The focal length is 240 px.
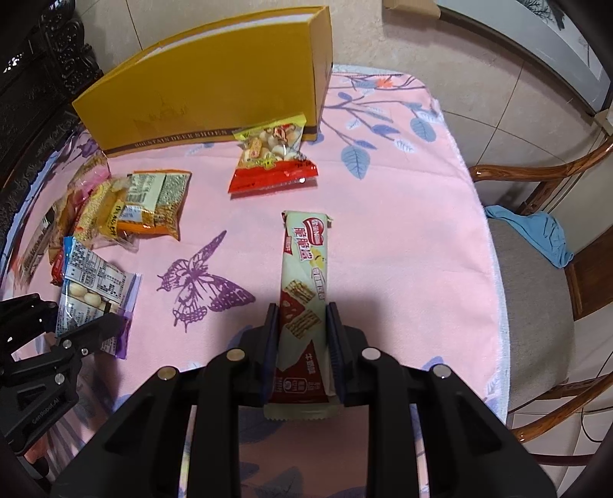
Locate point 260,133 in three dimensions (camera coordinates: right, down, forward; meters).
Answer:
(-0.038, -0.102, 0.185)

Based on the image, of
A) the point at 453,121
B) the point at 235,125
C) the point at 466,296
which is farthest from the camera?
the point at 453,121

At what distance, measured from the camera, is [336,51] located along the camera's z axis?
310mm

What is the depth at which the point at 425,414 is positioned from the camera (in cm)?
5.9

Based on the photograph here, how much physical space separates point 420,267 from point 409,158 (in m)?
0.110

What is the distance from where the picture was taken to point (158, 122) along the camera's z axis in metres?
0.193

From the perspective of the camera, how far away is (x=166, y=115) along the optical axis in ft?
0.609

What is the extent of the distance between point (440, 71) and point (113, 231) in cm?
56.0

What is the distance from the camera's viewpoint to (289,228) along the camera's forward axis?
13.8 centimetres

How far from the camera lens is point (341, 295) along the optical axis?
0.142 m

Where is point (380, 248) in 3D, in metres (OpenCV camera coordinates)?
(0.052, -0.002, 0.155)

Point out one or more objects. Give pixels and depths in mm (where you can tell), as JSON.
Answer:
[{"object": "wooden chair", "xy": [536, 268]}, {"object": "red-and-yellow nut packet", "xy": [274, 161], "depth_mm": 172}, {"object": "long red-and-cream wafer bar", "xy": [305, 291], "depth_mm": 120}]

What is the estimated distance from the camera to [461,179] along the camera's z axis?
176 mm

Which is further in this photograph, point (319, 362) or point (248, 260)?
point (248, 260)

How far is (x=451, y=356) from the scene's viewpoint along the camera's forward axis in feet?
0.382

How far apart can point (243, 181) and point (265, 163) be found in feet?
0.074

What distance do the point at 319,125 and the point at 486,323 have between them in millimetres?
235

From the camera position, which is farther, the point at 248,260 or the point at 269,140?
the point at 269,140
